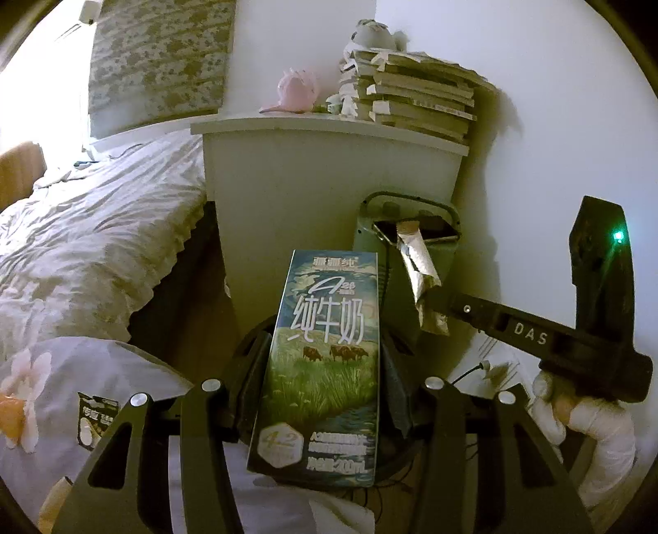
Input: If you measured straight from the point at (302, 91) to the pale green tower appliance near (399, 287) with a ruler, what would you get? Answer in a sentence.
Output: That's roughly 0.60 m.
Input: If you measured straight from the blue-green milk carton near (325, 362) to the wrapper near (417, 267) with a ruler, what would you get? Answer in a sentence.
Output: That's roughly 0.13 m.
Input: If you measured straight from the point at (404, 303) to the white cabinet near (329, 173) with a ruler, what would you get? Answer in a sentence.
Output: That's roughly 0.31 m.
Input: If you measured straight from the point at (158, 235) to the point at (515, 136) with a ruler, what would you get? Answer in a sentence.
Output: That's roughly 0.95 m.
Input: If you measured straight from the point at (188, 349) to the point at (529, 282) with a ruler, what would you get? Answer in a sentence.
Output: That's roughly 1.01 m.
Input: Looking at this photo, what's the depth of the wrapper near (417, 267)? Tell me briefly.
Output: Estimated at 0.20 m.
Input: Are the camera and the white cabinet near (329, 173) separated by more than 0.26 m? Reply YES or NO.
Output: YES.
